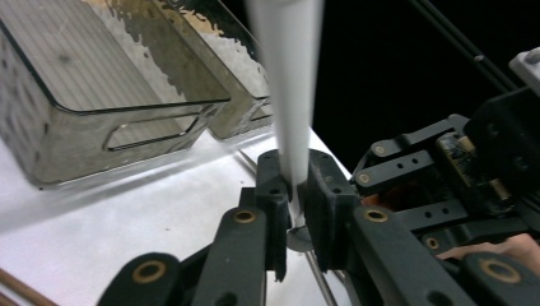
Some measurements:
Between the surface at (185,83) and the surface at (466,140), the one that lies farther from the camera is the surface at (185,83).
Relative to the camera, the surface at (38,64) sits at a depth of 24.2 cm.
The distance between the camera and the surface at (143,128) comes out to 27.3 cm.
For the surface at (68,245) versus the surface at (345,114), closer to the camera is the surface at (68,245).
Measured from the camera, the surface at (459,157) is 14.7 cm away.
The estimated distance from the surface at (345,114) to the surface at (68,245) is 102.9 cm.
